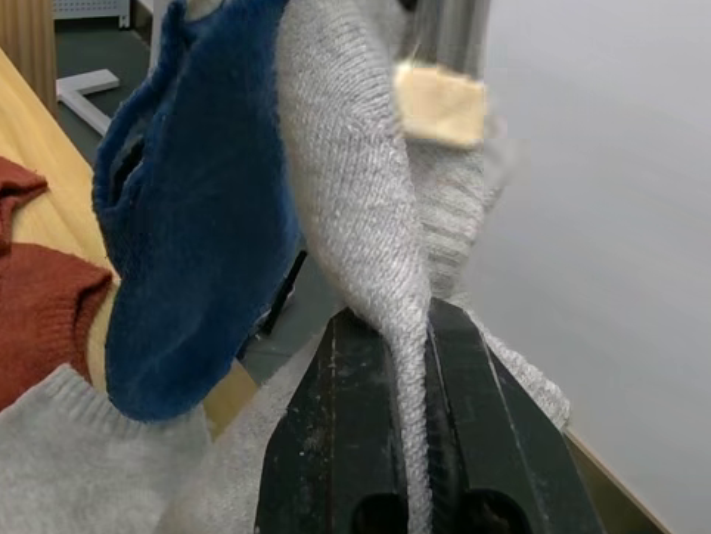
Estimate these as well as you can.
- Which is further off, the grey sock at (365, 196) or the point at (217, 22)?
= point at (217, 22)
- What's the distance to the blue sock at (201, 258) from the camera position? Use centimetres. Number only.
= 17.3
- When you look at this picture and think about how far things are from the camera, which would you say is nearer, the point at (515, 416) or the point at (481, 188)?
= point at (515, 416)
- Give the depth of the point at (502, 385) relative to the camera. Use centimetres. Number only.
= 7.1
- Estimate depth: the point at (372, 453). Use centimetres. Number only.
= 6.1
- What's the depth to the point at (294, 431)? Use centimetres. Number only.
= 6.6
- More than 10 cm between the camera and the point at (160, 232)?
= yes
